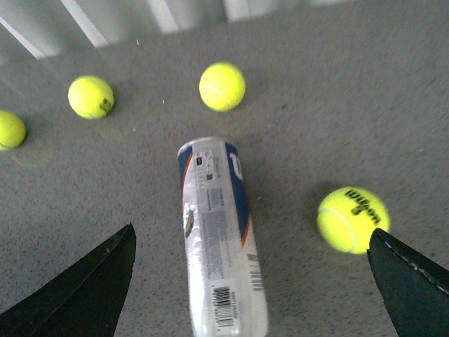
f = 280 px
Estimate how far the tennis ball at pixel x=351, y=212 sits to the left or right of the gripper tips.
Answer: 0.112 m right
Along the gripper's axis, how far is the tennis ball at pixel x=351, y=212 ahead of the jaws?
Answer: Around 0.133 m
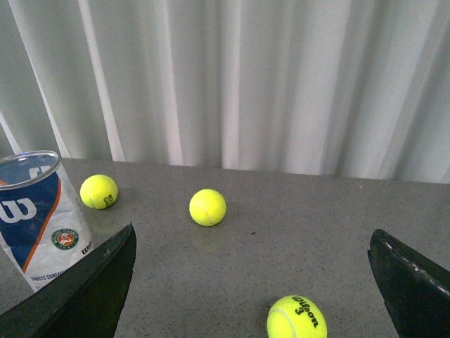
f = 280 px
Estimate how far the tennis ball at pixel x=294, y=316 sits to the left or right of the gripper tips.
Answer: 0.067 m right
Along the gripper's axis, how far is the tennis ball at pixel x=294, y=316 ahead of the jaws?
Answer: Around 0.109 m
